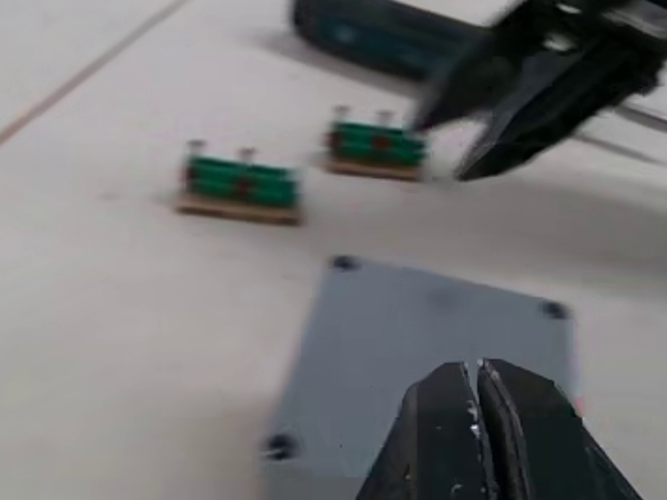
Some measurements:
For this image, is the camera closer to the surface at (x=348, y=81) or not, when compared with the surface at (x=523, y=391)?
no
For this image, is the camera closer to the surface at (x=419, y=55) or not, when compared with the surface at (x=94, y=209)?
no
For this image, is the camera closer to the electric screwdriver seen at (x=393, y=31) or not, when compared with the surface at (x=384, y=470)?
no
